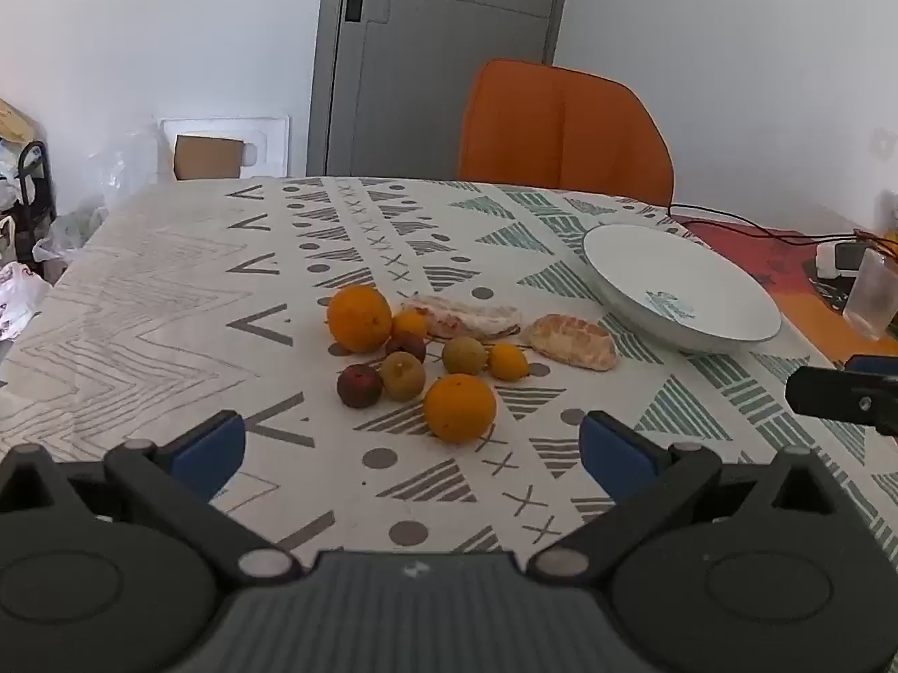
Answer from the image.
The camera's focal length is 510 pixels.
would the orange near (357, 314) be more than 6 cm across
No.
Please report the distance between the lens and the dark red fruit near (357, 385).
28 cm.
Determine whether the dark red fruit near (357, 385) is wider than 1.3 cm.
Yes.
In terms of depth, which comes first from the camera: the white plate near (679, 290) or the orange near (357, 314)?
The orange.
